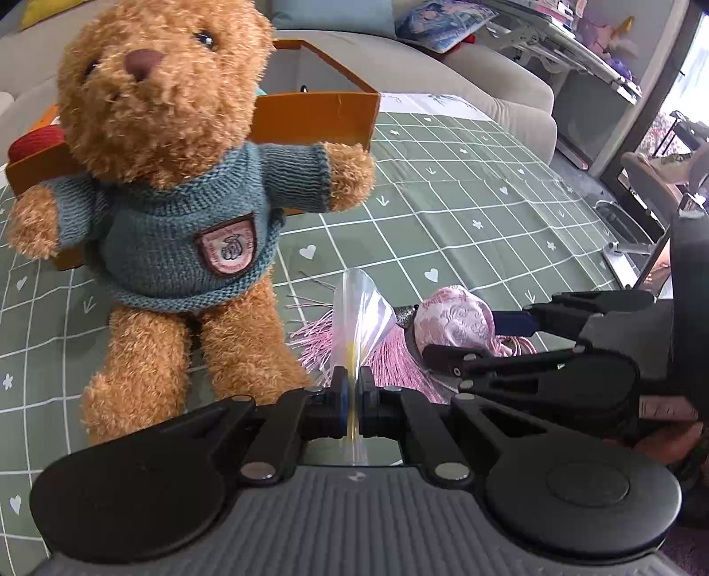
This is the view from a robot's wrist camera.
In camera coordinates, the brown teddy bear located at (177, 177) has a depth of 13.0 centimetres.
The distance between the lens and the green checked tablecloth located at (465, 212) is 34.4 centimetres.
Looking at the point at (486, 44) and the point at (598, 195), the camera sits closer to the point at (486, 44).
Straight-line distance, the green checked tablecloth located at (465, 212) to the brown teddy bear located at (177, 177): 29.7 centimetres.
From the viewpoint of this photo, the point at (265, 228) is 18.4 centimetres away.
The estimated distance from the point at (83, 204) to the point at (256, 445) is 14.8 centimetres.
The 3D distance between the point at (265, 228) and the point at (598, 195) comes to 192.0 centimetres.
